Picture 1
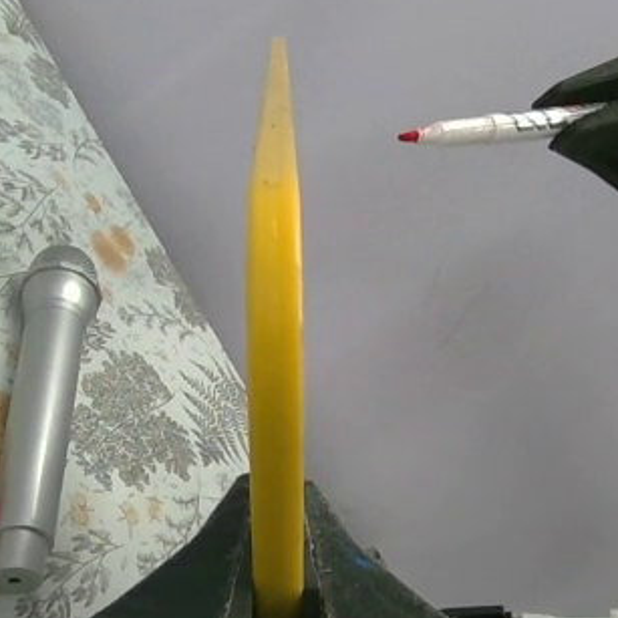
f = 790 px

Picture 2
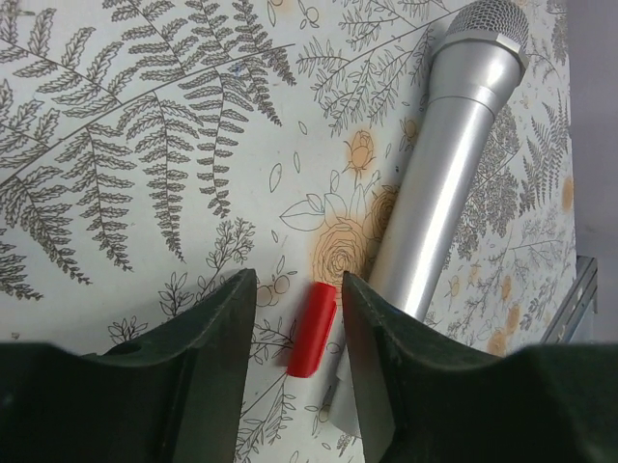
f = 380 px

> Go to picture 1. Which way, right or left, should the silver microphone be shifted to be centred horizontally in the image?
Right.
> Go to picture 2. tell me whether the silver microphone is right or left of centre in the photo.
Right.
